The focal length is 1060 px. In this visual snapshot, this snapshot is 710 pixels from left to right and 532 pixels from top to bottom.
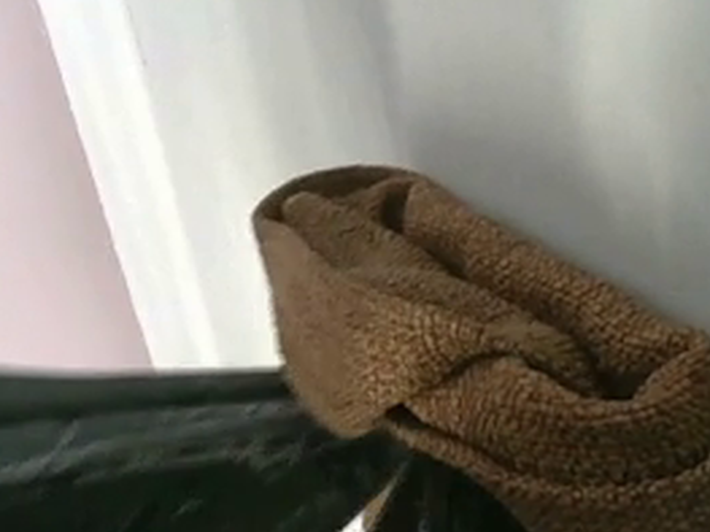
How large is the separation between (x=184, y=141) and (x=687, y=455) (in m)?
0.258

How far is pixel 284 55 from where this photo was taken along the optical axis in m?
0.217

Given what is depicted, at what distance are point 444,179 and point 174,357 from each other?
385 mm

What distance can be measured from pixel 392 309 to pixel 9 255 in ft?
1.755

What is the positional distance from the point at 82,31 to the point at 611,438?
1.287ft

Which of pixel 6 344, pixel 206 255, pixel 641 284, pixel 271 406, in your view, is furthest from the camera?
pixel 6 344

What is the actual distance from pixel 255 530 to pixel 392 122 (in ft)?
0.237

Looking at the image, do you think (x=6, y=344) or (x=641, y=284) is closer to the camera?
(x=641, y=284)

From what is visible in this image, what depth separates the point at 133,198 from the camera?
48.5cm

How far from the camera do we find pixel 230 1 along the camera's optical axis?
243 mm

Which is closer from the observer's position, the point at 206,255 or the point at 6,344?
the point at 206,255

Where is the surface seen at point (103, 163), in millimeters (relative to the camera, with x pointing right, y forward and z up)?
(-122, 534, 51)

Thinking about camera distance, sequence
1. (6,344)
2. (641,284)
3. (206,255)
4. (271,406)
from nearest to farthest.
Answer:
(641,284) < (271,406) < (206,255) < (6,344)

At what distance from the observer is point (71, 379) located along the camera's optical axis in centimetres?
15.6

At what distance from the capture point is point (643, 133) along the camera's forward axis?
0.109m

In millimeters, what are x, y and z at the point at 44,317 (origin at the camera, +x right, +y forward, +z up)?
(-183, 641, -30)

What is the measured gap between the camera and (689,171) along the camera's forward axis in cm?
10.3

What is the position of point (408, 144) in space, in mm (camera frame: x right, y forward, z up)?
(9, 171, 20)

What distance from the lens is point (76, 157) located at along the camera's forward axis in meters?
0.613

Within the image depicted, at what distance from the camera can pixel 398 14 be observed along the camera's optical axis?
160mm

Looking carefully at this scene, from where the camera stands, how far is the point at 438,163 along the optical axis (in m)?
0.162
